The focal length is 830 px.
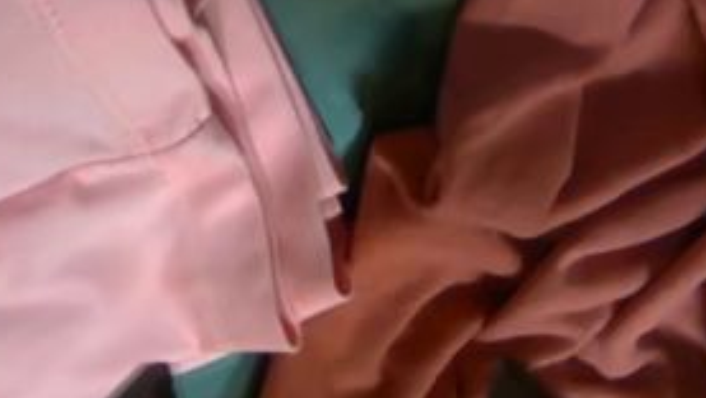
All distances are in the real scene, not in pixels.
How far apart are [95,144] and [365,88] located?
0.201 feet

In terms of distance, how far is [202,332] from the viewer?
20.8cm

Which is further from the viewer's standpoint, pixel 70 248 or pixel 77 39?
pixel 70 248

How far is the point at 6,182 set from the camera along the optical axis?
17.8 cm

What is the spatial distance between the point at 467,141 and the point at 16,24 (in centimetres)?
9.5

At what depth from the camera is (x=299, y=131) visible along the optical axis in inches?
7.26

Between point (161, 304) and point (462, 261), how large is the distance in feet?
0.24

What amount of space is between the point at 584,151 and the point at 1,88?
0.424 feet

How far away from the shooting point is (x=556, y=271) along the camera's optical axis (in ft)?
0.67

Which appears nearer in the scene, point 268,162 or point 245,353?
point 268,162

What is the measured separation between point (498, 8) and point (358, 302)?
76mm

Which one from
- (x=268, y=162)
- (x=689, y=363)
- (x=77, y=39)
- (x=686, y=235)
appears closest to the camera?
(x=77, y=39)

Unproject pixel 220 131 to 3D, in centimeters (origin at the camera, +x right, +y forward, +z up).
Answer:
(-2.9, 18.3, 1.5)

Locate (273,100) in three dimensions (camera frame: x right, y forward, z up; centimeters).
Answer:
(-1.7, 18.1, 2.2)

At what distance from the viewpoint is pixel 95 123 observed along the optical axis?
0.577 ft

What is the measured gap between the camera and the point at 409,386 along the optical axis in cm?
21.1

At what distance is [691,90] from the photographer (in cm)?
19.4

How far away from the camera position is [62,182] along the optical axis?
18.1 cm

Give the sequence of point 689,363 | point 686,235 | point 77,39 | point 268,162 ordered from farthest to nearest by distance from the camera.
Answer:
1. point 689,363
2. point 686,235
3. point 268,162
4. point 77,39

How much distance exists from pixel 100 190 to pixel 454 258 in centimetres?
8.3

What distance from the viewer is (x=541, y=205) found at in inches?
7.26

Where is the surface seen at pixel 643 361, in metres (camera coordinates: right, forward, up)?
(0.081, 0.238, -0.045)
